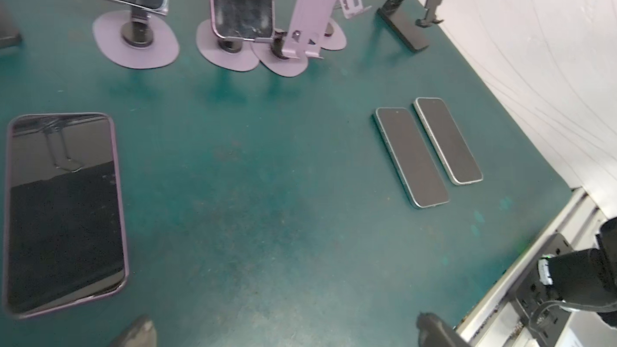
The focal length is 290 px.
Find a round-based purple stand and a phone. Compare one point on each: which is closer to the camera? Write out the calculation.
Round-based purple stand: at (239, 61), depth ≈ 37.5 cm
Phone: at (65, 255), depth ≈ 21.5 cm
Compare the depths: 21.5 < 37.5
Closer: phone
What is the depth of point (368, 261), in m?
0.318
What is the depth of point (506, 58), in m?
0.644
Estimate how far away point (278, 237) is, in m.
0.290
